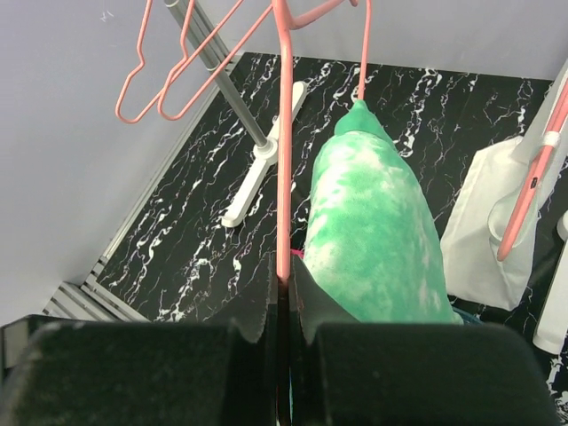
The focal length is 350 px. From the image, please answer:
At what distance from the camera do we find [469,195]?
563 millimetres

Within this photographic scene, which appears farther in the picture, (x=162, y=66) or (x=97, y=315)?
(x=162, y=66)

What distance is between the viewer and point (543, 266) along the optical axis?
489 mm

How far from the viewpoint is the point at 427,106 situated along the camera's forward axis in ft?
2.20

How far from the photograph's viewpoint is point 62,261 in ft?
2.64

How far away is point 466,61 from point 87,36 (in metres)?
0.75

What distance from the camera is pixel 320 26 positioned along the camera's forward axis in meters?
0.74

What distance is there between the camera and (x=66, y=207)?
30.31 inches

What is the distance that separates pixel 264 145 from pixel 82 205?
1.481 ft

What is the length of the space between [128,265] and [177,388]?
0.82 m

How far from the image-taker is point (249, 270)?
2.153 feet

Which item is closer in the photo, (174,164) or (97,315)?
(97,315)

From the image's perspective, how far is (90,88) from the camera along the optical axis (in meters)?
0.73

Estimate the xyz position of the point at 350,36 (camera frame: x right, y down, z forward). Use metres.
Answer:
(0.133, -0.383, 0.734)

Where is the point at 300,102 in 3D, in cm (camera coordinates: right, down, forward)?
(2.9, -25.8, 78.3)

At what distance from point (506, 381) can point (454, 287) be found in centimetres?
54.1
